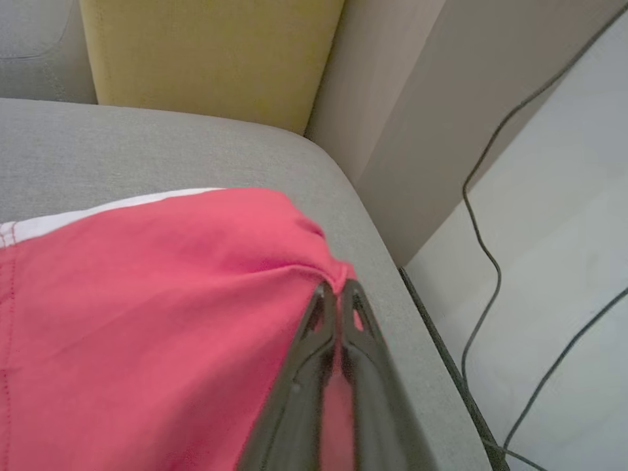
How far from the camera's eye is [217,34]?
411 mm

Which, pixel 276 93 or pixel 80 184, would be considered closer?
pixel 80 184

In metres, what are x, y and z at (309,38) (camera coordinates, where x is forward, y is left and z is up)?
(0.453, 0.006, 0.276)

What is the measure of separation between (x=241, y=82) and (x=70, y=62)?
261mm

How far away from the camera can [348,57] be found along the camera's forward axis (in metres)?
0.46

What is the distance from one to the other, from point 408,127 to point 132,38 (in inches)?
14.17

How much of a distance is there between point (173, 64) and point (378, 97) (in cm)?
26.7

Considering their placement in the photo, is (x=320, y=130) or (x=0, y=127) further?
(x=320, y=130)

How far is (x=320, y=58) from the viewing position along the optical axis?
1.589 feet

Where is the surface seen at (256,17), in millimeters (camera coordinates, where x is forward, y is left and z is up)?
(409, 72, 273)

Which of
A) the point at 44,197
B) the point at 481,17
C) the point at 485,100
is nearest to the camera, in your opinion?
the point at 44,197

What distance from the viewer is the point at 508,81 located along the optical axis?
0.42m

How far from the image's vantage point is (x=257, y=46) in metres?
0.44

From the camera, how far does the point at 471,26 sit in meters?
0.35

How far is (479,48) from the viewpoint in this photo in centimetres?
37.2

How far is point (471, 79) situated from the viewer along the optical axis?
0.40 metres

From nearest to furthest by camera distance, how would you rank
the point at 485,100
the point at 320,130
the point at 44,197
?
the point at 44,197 → the point at 485,100 → the point at 320,130

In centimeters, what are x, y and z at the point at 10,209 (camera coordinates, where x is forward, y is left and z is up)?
(25.1, 22.9, 1.9)

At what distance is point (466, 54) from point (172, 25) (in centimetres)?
35.2

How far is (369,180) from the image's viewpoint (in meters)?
0.49

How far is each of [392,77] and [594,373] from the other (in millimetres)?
444

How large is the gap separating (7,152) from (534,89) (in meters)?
0.62

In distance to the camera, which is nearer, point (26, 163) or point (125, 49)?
point (26, 163)
